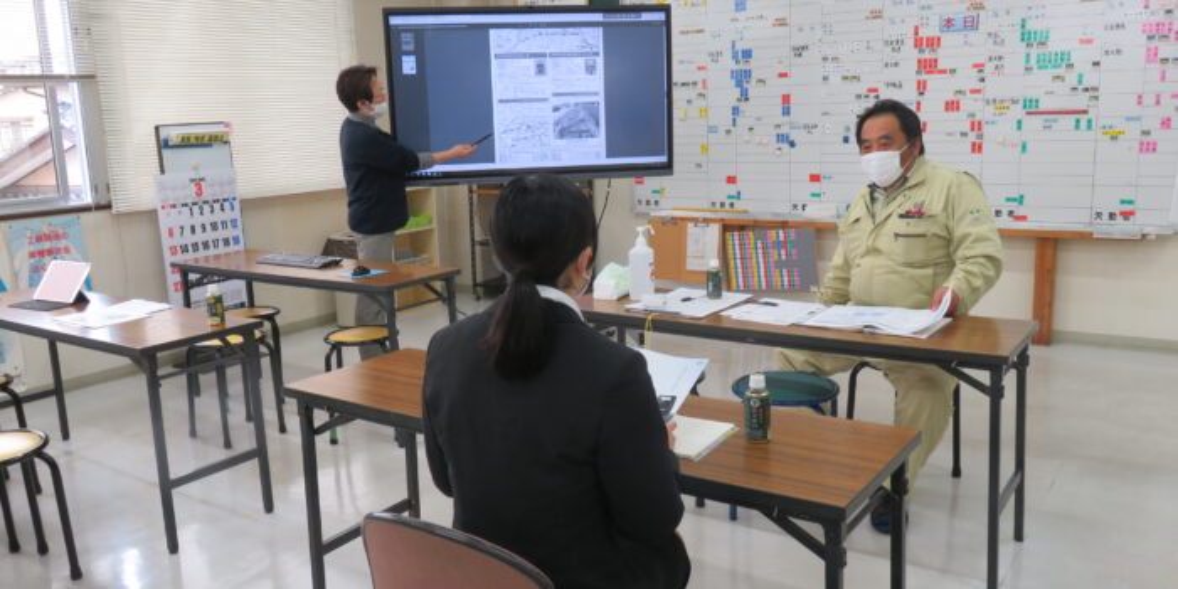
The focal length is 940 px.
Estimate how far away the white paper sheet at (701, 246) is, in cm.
587.1
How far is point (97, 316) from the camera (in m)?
3.24
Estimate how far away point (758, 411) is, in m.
1.90
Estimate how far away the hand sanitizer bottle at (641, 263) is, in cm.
314.5
